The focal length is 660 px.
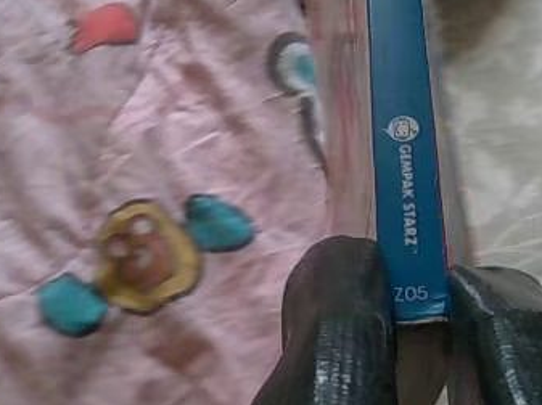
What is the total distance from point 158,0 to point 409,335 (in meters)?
0.467

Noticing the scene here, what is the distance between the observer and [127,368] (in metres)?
0.362

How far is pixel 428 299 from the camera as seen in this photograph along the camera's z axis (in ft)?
0.297

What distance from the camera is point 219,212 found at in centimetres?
40.2

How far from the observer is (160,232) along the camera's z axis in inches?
15.67

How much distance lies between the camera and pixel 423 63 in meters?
0.113

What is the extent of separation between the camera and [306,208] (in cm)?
39.1

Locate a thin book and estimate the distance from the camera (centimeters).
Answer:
[406, 100], 10.9 centimeters

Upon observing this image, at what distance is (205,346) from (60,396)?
0.078 meters

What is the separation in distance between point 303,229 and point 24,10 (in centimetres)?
34.8

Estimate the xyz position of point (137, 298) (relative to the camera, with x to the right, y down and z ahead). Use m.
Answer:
(-0.074, 0.055, 0.380)

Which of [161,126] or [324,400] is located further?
[161,126]

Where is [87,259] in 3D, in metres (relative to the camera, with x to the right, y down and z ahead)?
(-0.105, 0.034, 0.396)

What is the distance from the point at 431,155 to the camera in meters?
0.103

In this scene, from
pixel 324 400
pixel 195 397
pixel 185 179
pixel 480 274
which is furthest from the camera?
pixel 185 179

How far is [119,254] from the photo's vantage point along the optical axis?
15.52 inches

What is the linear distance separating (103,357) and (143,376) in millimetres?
25

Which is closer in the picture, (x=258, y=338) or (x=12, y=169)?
(x=258, y=338)
